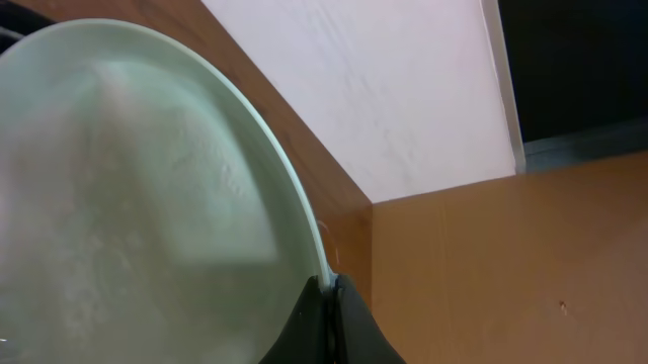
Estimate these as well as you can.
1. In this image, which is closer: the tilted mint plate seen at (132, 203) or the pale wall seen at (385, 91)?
the tilted mint plate
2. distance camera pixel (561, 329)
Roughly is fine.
554 mm
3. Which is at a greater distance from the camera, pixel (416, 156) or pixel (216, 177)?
pixel (416, 156)
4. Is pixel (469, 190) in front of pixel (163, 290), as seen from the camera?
no
